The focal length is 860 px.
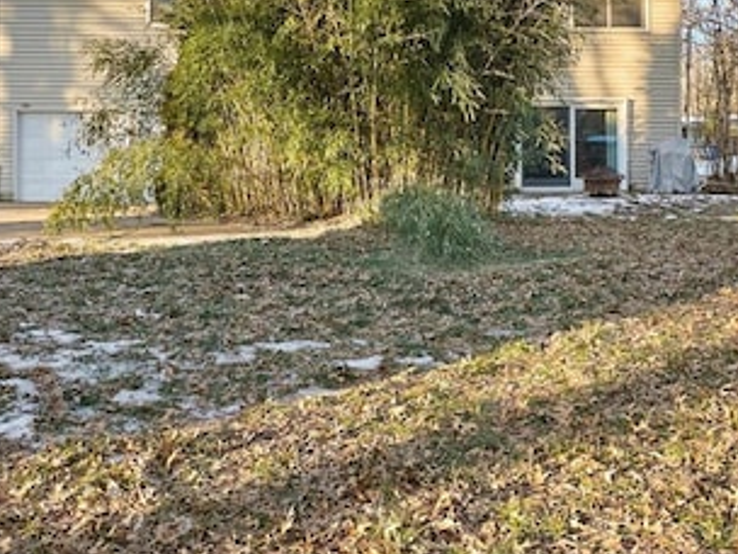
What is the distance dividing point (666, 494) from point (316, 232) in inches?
230

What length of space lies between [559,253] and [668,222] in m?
3.24

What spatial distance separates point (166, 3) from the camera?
12418 mm

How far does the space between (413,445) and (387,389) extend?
2.11ft

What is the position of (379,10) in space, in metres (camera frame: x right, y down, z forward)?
(0.10, -2.41, 7.57)

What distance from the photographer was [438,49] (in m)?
7.83

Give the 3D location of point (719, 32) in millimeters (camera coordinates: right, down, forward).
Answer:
(10250, -7108, 23806)

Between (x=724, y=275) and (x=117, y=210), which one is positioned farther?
(x=117, y=210)

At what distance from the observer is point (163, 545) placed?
7.39 ft

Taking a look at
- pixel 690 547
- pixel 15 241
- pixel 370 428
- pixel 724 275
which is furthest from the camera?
pixel 15 241

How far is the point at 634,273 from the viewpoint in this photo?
5731mm

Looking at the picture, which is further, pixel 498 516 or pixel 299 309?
pixel 299 309

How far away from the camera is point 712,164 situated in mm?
15092

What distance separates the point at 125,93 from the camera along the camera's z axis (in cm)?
1206

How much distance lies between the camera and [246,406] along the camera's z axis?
3304 millimetres

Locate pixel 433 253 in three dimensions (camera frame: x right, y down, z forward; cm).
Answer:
(50, -18, 650)

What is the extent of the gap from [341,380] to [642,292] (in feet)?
7.63

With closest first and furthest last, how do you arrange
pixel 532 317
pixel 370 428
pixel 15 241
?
pixel 370 428 → pixel 532 317 → pixel 15 241

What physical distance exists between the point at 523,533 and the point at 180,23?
28.7ft

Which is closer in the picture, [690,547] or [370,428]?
[690,547]

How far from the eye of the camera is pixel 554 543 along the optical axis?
2.18 m

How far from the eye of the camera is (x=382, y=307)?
196 inches

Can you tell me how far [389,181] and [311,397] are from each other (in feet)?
17.1
